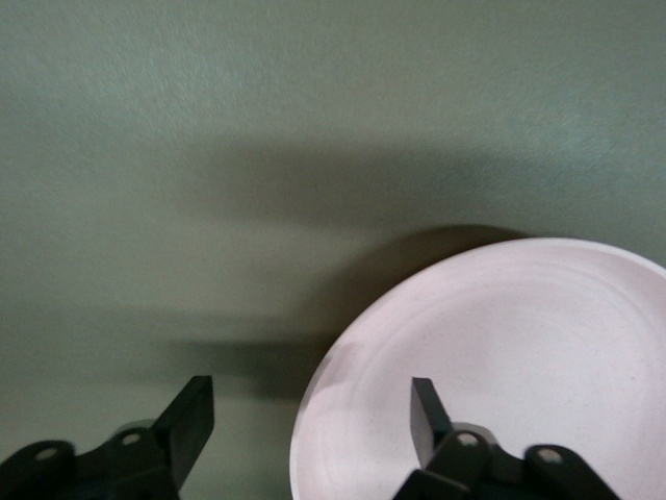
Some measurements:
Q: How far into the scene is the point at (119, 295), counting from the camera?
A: About 16.0 centimeters.
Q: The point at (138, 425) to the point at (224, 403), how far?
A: Around 6.5 centimeters, point to point.
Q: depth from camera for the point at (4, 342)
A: Roughly 15.9 centimeters from the viewpoint.
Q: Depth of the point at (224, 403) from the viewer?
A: The point at (224, 403) sits about 17.8 centimeters away.
